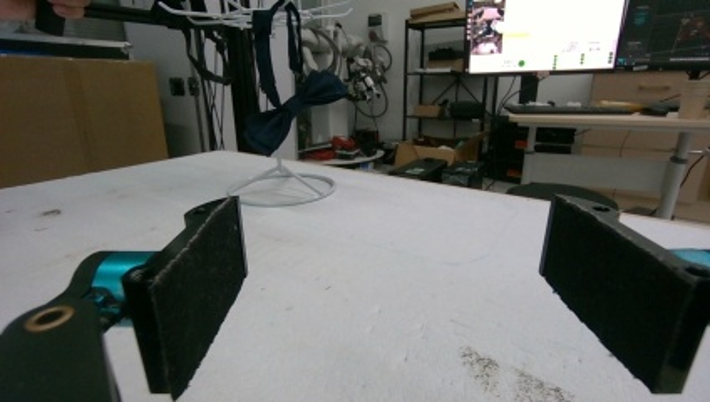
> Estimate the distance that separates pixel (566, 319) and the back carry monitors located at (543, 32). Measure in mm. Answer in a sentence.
Between pixel (566, 319) and the back carry monitors located at (543, 32), the distance is 1665 mm.
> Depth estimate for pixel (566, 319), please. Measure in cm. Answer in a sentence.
Seen from the camera, pixel (566, 319) lies at a depth of 21.6 cm.
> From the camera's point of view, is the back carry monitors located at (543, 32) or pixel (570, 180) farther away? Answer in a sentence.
Of pixel (570, 180) and the back carry monitors located at (543, 32), the one sitting further away is pixel (570, 180).
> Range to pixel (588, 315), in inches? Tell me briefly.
From the lens, pixel (588, 315) is about 3.4 in away.
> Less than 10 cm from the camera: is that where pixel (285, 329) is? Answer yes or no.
No.
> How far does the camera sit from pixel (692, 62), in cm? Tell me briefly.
The depth of pixel (692, 62) is 139.6 cm.
